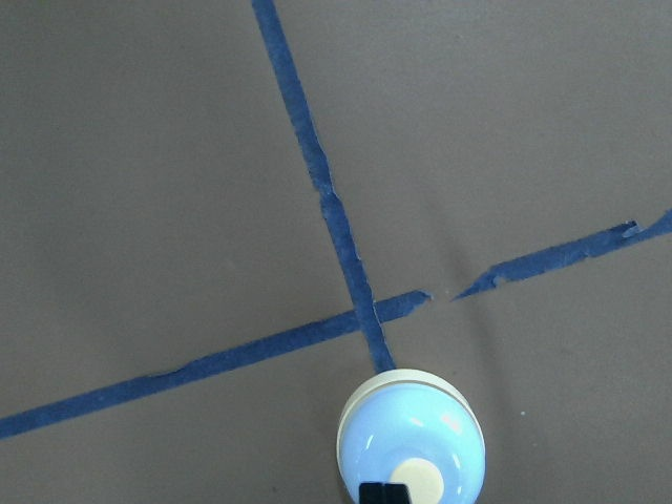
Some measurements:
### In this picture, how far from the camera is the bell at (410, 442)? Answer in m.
That's 0.184 meters.

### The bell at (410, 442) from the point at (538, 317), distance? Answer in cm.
I'd say 8.3 centimeters.

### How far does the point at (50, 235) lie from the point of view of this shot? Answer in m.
Depth: 0.237 meters.

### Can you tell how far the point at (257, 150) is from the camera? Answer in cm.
Looks like 22.8 centimeters.

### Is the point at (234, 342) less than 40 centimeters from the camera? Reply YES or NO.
YES

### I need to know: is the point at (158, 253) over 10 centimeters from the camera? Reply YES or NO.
YES

